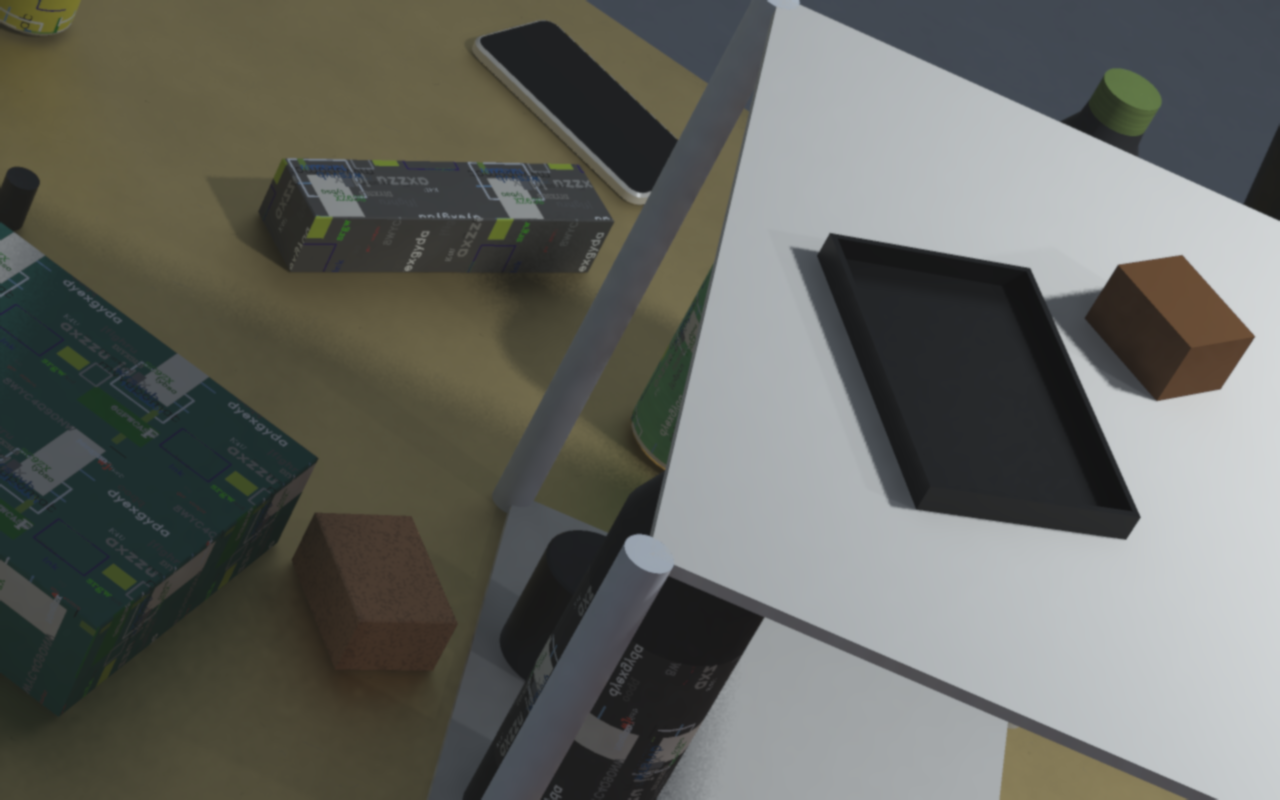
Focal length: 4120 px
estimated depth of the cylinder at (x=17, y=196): 6.6ft
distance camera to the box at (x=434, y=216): 6.9ft
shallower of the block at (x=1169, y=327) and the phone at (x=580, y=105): The block
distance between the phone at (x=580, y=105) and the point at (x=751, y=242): 2.0ft
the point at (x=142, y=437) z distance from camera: 6.1ft
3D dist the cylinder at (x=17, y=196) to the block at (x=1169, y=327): 2.0ft
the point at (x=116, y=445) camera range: 6.1ft
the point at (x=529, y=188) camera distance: 7.1ft
